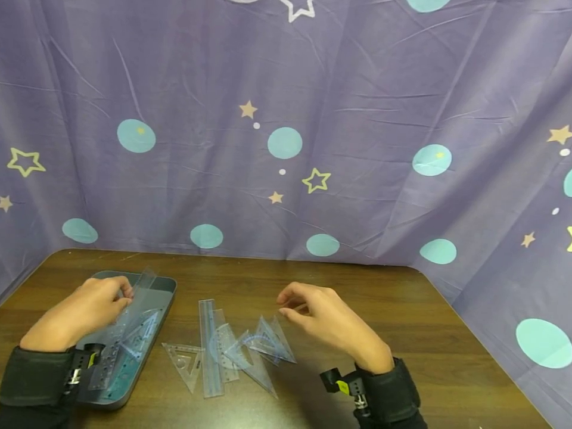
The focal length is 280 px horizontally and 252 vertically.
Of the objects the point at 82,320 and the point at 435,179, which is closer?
the point at 82,320

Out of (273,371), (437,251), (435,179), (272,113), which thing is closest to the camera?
(273,371)

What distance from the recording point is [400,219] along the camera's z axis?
0.702 m

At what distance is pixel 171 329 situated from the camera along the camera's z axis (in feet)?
1.736

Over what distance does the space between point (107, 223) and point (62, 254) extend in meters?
0.163

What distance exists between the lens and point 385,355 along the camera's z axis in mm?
352

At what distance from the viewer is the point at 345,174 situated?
630mm

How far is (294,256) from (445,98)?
0.514 m

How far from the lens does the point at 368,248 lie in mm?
762

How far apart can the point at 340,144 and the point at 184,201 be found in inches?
14.76

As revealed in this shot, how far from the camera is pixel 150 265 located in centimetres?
67.2

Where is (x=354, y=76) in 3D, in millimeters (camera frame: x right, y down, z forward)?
(120, -273, 513)

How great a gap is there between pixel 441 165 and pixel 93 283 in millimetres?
677

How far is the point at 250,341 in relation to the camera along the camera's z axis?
0.535m

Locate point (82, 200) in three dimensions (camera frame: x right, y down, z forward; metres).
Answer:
(-0.466, -0.035, 0.596)

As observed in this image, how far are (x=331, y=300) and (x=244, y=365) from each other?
0.243 metres

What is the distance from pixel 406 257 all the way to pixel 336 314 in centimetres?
50.3

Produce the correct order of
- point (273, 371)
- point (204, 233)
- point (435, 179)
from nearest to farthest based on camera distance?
point (273, 371) → point (435, 179) → point (204, 233)

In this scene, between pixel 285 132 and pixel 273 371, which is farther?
pixel 285 132

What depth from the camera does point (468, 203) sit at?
67.0 cm

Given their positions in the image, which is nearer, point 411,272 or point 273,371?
point 273,371

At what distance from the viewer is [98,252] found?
0.684m

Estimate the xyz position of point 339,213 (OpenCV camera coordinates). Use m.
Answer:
(0.127, -0.003, 0.690)
